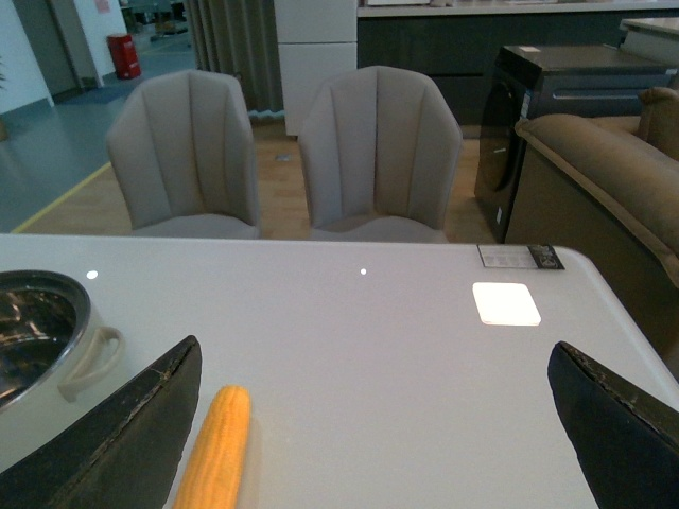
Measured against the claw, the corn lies left.
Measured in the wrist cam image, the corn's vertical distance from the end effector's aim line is 27.4 centimetres down.
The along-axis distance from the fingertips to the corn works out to 17.2 centimetres.
